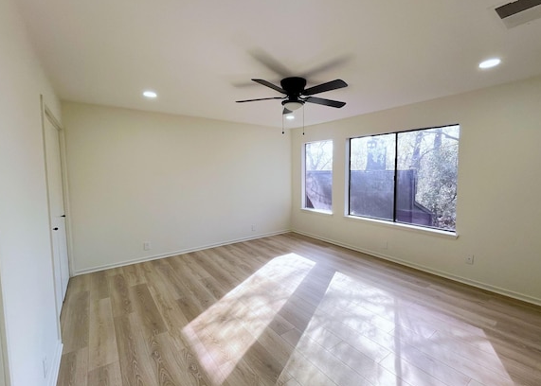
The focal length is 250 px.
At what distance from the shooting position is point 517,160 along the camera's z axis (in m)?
2.66

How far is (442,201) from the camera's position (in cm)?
340

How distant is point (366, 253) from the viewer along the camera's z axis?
4.28m

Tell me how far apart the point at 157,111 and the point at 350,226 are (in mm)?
3852

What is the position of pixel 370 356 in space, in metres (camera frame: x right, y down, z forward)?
(0.80, 1.29, 1.95)

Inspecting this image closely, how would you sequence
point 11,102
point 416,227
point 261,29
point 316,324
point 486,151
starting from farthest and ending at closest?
point 416,227, point 486,151, point 316,324, point 261,29, point 11,102

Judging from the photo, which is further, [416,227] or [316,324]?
[416,227]

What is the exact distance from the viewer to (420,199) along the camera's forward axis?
12.0 feet

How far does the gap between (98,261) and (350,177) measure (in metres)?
4.35

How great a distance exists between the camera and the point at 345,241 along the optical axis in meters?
4.69

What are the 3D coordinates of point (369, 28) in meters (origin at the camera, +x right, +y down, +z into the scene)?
(0.71, -1.17, 1.73)

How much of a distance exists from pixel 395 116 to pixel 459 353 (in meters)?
3.08

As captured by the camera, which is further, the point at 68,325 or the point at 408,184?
the point at 408,184

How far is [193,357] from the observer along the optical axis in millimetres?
2025

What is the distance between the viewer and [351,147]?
4.60 m

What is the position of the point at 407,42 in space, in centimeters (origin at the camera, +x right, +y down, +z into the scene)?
(108, -118, 188)

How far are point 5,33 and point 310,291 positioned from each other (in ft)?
10.5

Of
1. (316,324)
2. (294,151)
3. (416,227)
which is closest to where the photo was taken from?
(316,324)

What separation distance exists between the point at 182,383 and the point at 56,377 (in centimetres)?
91

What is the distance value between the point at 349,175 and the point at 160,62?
3541mm

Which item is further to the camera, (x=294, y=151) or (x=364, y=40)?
(x=294, y=151)

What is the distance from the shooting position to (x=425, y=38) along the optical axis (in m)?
1.83

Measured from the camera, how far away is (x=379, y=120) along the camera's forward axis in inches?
156
